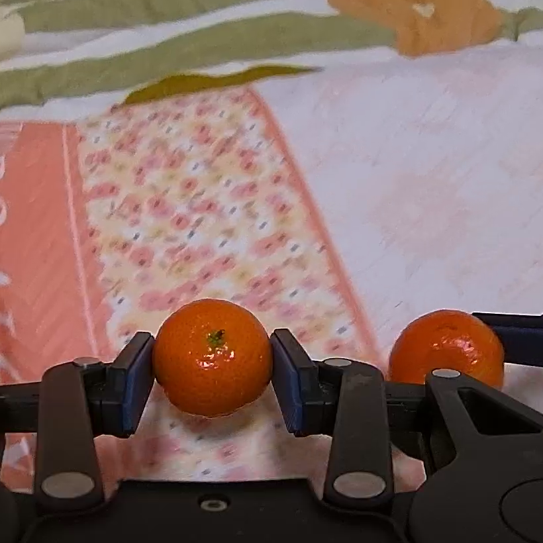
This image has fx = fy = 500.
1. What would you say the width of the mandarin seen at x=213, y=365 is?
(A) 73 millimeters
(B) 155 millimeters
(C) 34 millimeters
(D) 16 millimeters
C
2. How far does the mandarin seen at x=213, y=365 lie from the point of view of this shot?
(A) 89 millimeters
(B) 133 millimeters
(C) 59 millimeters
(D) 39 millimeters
B
